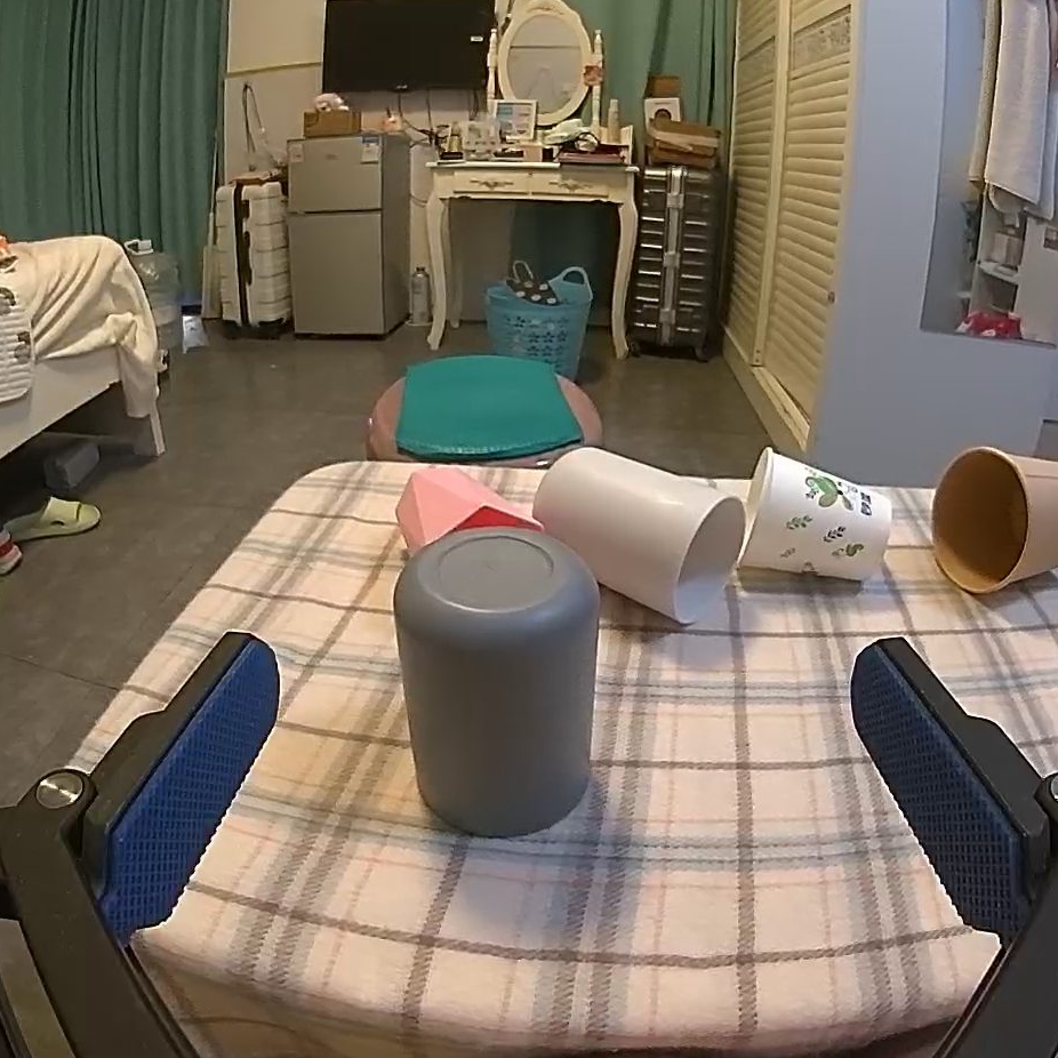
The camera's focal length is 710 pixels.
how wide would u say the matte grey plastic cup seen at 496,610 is Approximately 6.4 cm
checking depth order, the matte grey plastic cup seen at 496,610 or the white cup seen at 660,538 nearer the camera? The matte grey plastic cup
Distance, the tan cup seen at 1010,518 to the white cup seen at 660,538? Approximately 28.6 cm
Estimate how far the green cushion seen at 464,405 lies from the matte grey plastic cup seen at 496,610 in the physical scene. Approximately 58.0 cm
